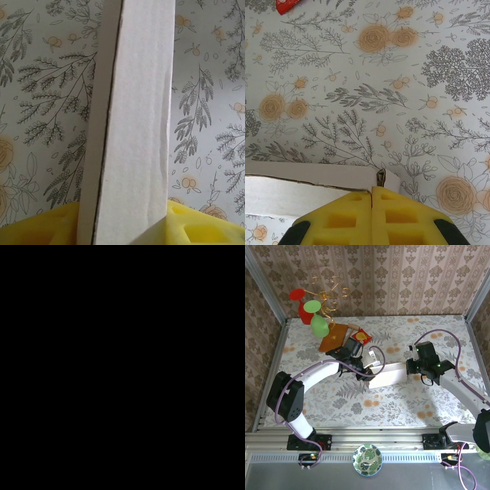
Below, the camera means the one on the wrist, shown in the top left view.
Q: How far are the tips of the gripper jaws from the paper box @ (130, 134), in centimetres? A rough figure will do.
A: About 4 cm
